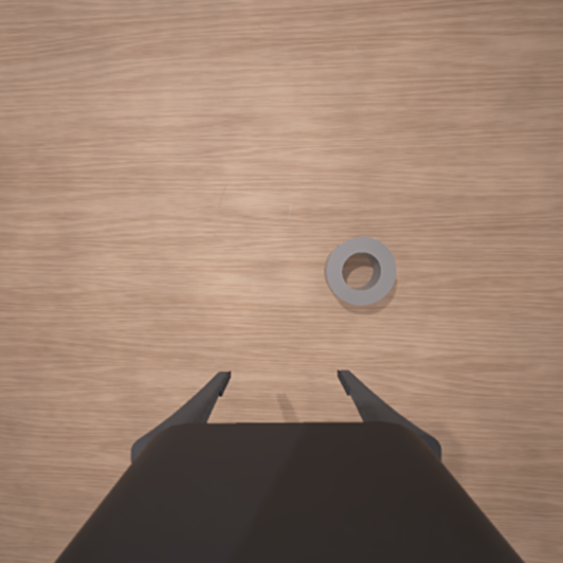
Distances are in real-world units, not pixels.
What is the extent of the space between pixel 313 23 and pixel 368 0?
0.158 feet

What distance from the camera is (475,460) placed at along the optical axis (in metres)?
0.211

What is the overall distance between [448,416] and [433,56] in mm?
318

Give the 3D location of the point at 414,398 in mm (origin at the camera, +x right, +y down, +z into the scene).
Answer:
(125, 110, 210)

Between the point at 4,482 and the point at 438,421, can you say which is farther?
the point at 4,482

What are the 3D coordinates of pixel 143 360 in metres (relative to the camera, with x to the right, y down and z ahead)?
(-0.137, 0.078, 0.221)

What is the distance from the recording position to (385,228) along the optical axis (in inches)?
7.88

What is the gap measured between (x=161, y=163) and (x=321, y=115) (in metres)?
0.151

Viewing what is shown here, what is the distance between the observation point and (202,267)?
211 millimetres

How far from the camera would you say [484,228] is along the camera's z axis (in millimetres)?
196

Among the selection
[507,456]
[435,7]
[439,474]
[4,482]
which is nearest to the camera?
[439,474]

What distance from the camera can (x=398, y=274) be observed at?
203mm

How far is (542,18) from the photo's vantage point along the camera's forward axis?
183 millimetres

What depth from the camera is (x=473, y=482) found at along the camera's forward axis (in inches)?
8.38

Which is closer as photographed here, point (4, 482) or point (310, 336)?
point (310, 336)

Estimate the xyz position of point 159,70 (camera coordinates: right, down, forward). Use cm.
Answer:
(-11.0, -18.9, 20.0)

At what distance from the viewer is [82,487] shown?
234 millimetres

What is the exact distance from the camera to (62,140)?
209mm

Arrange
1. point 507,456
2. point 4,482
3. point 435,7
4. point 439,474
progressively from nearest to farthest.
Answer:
1. point 439,474
2. point 435,7
3. point 507,456
4. point 4,482

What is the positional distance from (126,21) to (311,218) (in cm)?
24.0

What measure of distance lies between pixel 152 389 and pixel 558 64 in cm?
45.9

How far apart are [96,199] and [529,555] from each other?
0.539m
